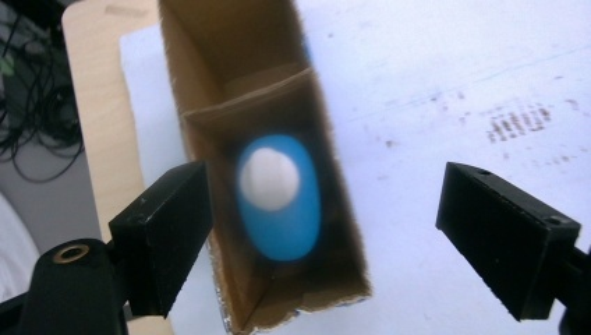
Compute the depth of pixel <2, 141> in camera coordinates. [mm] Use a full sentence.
Pixel <2, 141> has a depth from the camera of 1157 mm.
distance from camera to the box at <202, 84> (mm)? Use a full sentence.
The camera depth at the box at <202, 84> is 284 mm.
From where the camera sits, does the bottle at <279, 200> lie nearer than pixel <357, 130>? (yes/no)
Yes.
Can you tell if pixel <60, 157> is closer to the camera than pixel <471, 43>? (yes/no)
No.
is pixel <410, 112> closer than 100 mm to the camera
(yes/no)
No.
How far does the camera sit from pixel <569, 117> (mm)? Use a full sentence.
Pixel <569, 117> sits 342 mm from the camera.
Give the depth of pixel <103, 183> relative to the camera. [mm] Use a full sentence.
Relative to the camera, pixel <103, 183> sits at a depth of 403 mm.
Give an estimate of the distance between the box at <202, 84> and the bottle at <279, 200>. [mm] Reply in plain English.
Straight-line distance, the box at <202, 84> to the bottle at <279, 200>: 169 mm.
